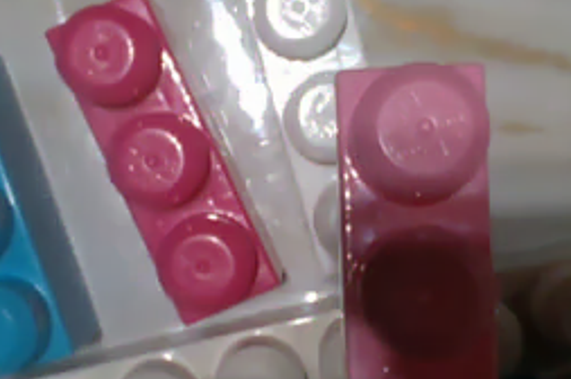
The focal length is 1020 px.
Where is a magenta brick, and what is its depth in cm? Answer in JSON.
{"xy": [118, 71], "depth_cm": 27.0}
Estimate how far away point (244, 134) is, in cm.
32.5
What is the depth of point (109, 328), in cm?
33.2
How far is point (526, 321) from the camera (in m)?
0.295
